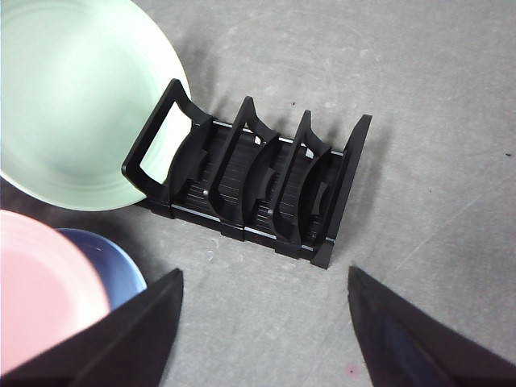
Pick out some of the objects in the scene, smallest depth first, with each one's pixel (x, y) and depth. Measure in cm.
1. pink plate: [51, 292]; 30.8 cm
2. blue plate: [122, 280]; 32.9 cm
3. light green plate: [81, 79]; 33.3 cm
4. black dish rack: [243, 181]; 33.5 cm

